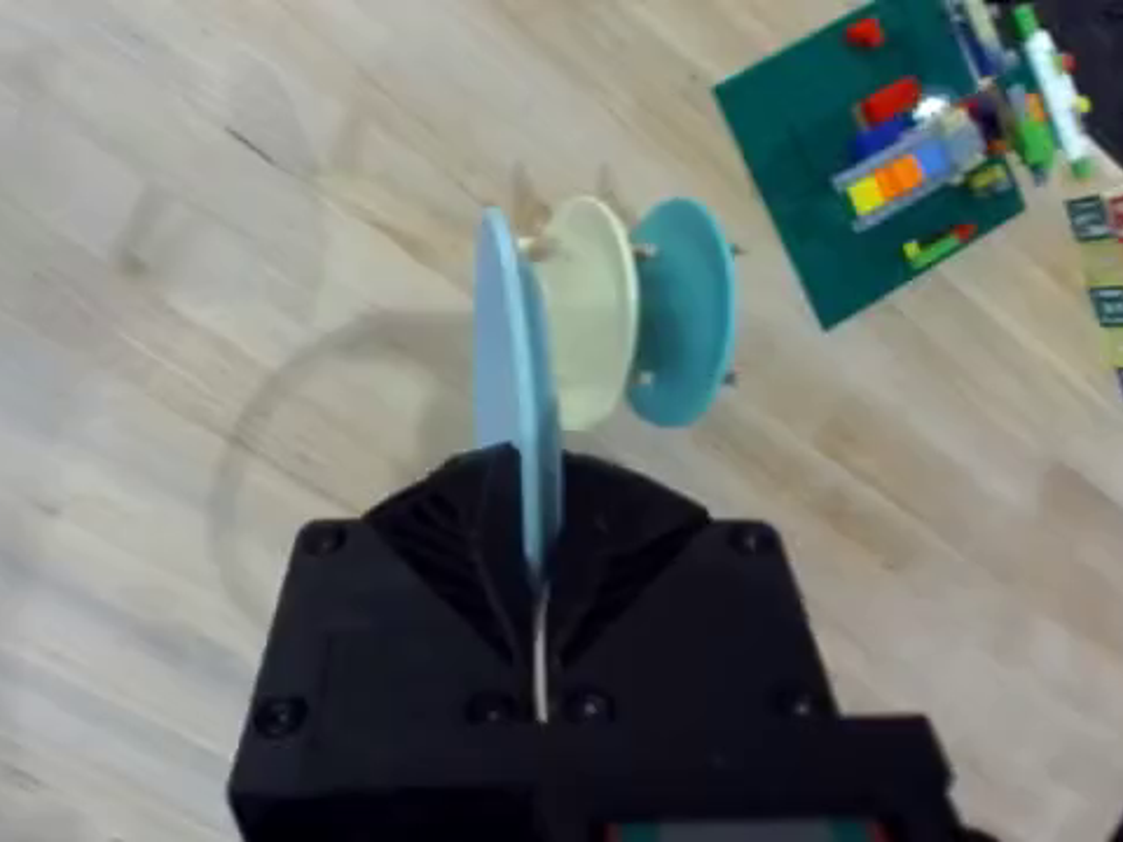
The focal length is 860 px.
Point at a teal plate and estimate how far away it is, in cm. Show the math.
Position in the image: (691, 305)
Opposite edges: (679, 425), (686, 200)
Size in the image = √((686 − 679)² + (425 − 200)²) = 225 px
Real size ≈ 10.8 cm
Depth = focal length × real size ÷ size in the image = 860 × 10.8 ÷ 225 = 41.3 cm
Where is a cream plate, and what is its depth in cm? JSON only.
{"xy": [588, 347], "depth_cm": 40.7}
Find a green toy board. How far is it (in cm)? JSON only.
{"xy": [801, 134], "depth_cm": 50.4}
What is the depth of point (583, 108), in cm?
47.7
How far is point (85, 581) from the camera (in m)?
0.439
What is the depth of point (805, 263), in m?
0.513
